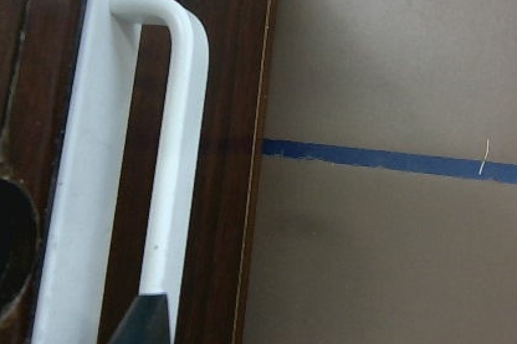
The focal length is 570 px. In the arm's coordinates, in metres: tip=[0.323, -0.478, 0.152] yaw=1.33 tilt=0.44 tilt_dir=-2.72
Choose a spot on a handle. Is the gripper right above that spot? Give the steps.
Handle: pixel (119, 4)
Where the gripper would land: (405, 272)
Gap right in the picture ≈ -0.066 m
Gap up in the picture ≈ 0.092 m
Picture right, in the arm's axes = (cos(yaw), sin(yaw)) = (cos(1.33), sin(1.33)) = (0.238, 0.971)
Picture up, in the arm's axes = (-sin(yaw), cos(yaw)) = (-0.971, 0.238)
Move = gap right * picture right + gap up * picture up = -0.066 * (0.238, 0.971) + 0.092 * (-0.971, 0.238) = (-0.105, -0.042) m
Goal = tip + move = (0.323, -0.478) + (-0.105, -0.042) = (0.218, -0.520) m
Length of the move = sqrt((-0.105)^2 + (-0.042)^2) = 0.113 m
Lined up (within 0.02 m)? 0.113 >= 0.02, so no
